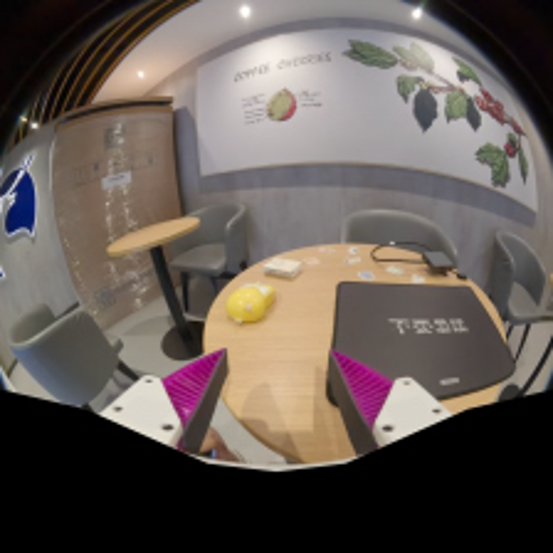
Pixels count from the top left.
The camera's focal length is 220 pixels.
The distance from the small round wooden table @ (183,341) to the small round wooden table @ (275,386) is 139 centimeters.
